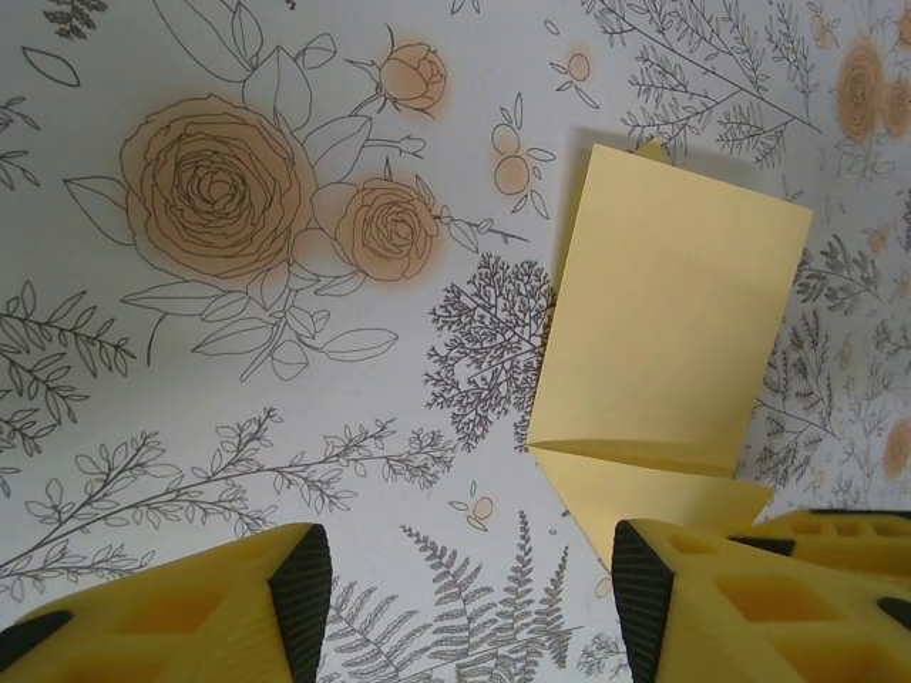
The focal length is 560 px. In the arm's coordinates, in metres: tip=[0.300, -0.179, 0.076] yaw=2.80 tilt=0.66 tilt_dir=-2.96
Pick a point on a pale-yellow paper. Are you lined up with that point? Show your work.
Pale-yellow paper: pixel (681, 262)
Going straight down, the gripper lands at: (337, 448)
Gap right in the image ≈ 0.118 m
Gap up in the image ≈ 0.046 m
Image right, in the arm's axes = (cos(yaw), sin(yaw)) = (cos(2.80), sin(2.80)) = (-0.942, 0.335)
Image up, in the arm's axes = (-sin(yaw), cos(yaw)) = (-0.335, -0.942)
Move = gap right · image right + gap up · image up = 0.118 · (-0.942, 0.335) + 0.046 · (-0.335, -0.942) = (-0.127, -0.004) m
New position = tip + move = (0.300, -0.179) + (-0.127, -0.004) = (0.173, -0.183) m
Distance to move = √((-0.127)² + (-0.004)²) = 0.127 m
Lined up (within 0.02 m)? 0.127 ≥ 0.02, so no
